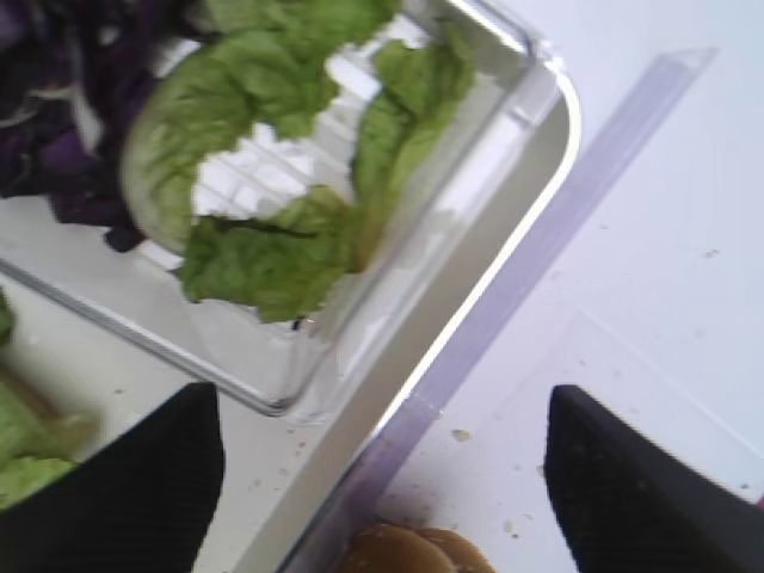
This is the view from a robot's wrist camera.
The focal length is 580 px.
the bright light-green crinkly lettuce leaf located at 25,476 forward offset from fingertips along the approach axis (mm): 58
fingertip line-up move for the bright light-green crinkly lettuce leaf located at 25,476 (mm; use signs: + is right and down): [-119, 62]
